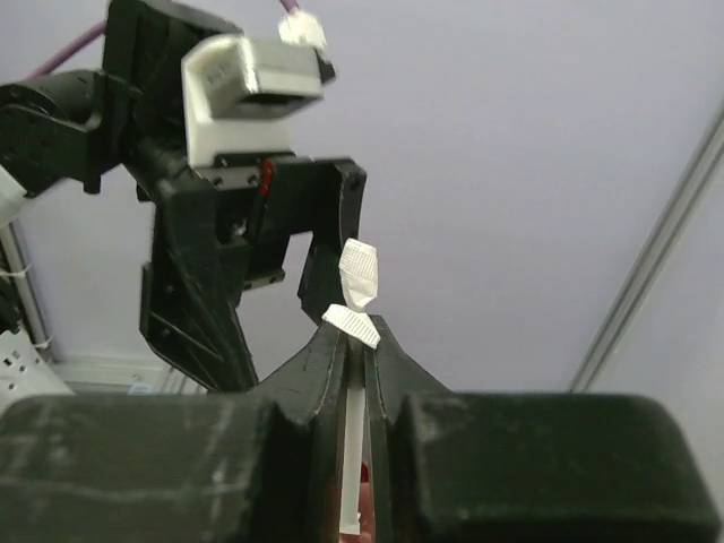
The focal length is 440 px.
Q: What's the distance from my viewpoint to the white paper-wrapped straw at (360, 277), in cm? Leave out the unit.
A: 12.7
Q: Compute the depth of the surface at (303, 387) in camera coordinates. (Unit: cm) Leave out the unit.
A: 8.3
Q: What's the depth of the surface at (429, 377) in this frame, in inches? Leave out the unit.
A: 3.6
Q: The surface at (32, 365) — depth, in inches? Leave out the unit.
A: 16.8
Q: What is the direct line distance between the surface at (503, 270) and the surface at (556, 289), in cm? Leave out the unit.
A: 10.7
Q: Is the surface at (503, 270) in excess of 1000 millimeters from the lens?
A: No.
